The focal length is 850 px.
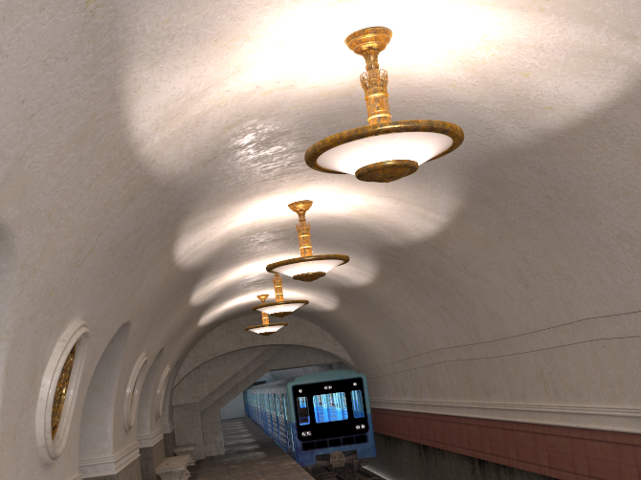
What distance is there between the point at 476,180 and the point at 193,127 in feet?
11.2

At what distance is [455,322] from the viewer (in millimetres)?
13224

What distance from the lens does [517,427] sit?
1189 centimetres

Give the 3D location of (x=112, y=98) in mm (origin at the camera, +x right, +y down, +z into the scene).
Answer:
(-1096, -741, 4489)

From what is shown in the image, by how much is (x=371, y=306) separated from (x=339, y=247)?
4169 mm

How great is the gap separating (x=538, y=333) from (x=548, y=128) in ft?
14.0

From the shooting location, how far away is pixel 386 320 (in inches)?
680

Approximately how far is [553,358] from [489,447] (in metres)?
3.58

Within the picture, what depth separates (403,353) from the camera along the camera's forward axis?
17.7 meters

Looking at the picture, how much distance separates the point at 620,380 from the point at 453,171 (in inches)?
108

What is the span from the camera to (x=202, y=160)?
270 inches

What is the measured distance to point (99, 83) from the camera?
13.8 ft

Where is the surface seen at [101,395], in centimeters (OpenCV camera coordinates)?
(-293, 208, 1122)

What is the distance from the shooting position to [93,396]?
1120 centimetres

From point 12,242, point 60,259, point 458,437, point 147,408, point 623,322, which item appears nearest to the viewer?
point 12,242

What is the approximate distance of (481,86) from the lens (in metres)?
6.35

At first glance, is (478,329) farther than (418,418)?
No

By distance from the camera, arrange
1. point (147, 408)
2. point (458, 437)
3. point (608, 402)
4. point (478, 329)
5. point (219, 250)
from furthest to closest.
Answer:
point (147, 408) → point (458, 437) → point (478, 329) → point (219, 250) → point (608, 402)

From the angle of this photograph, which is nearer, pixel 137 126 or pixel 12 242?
pixel 12 242

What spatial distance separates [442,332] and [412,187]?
5.50 meters

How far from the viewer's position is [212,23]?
451 centimetres

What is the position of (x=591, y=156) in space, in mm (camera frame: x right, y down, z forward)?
(2118, -650, 6718)

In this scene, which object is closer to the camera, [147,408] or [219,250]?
[219,250]
